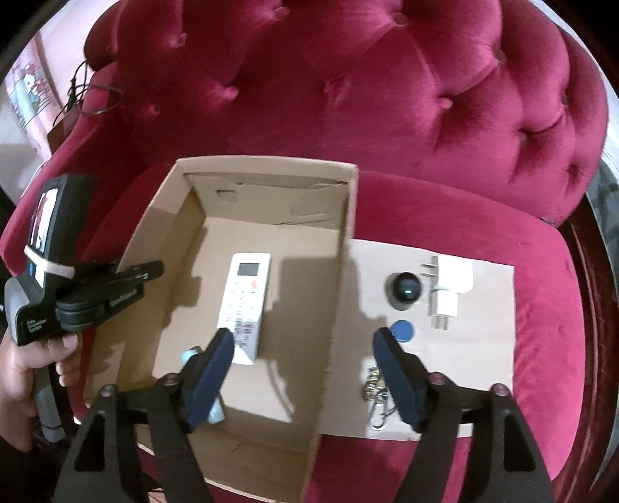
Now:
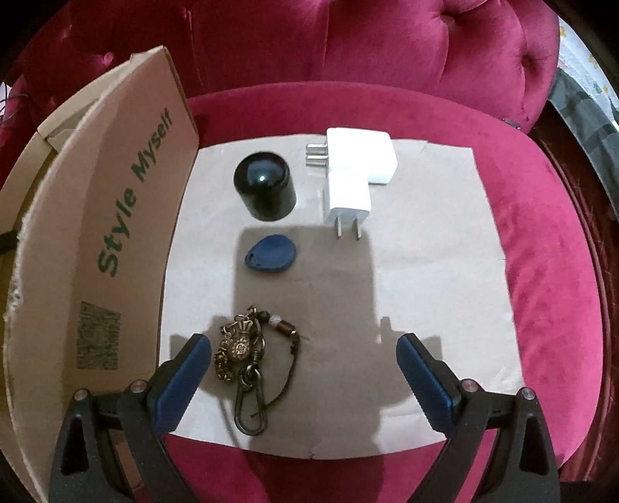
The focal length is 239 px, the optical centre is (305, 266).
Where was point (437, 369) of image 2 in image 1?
on the gripper
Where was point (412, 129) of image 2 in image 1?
[482, 244]
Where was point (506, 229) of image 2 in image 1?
[521, 322]
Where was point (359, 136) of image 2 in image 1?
[456, 264]
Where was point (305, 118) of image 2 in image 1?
[419, 230]
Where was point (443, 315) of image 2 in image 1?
[476, 371]
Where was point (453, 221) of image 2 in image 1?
[492, 318]
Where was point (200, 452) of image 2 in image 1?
[340, 442]
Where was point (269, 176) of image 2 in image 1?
[412, 291]
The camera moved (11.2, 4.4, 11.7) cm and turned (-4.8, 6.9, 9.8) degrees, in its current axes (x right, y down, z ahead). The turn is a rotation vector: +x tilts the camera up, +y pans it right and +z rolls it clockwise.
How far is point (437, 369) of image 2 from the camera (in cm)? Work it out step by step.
Same point in image 1: it moves with the camera, so can't triangulate
Depth by eye ≈ 7.4 cm
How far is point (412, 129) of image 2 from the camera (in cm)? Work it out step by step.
Same point in image 1: (482, 244)
Lens distortion: too large to triangulate
Depth by eye ≈ 20.4 cm
